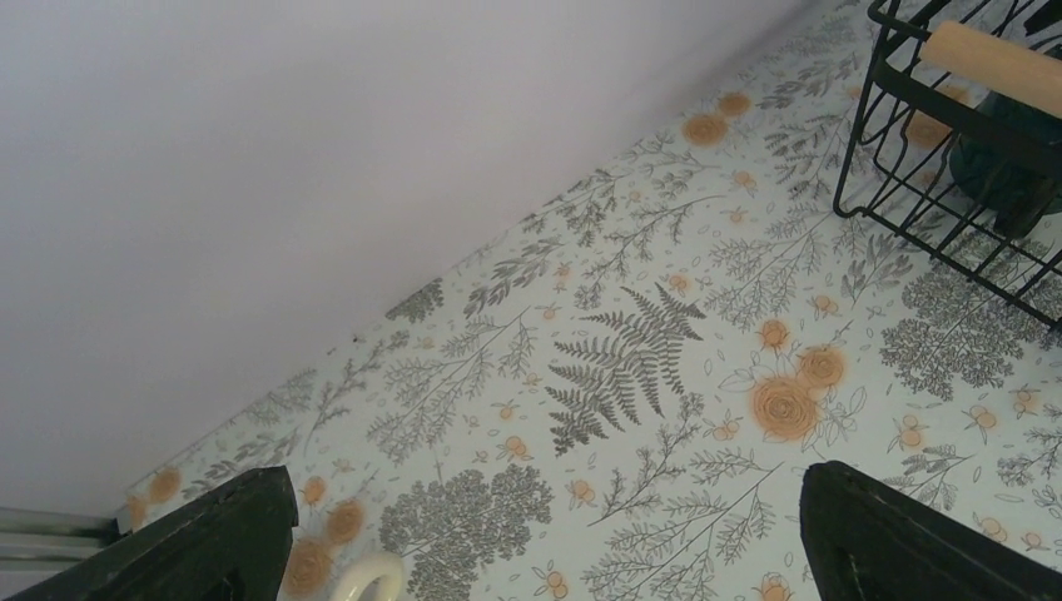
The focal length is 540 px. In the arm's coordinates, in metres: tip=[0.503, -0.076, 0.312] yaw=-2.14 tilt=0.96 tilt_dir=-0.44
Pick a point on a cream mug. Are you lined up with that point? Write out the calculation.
Cream mug: pixel (377, 566)
Where the gripper would land if lowered straight down: (635, 574)
Offset right in the image ≈ -0.153 m
Offset up in the image ≈ 0.003 m
Image right, in the arm's axes = (cos(yaw), sin(yaw)) = (cos(-2.14), sin(-2.14)) = (-0.539, -0.842)
Image up, in the arm's axes = (-sin(yaw), cos(yaw)) = (0.842, -0.539)
Move = offset right × image right + offset up × image up = -0.153 × (-0.539, -0.842) + 0.003 × (0.842, -0.539) = (0.085, 0.127) m
Goal = tip + move = (0.503, -0.076) + (0.085, 0.127) = (0.588, 0.051) m
Length of the move = √(0.085² + 0.127²) = 0.153 m
Lined up (within 0.02 m)? 0.153 ≥ 0.02, so no
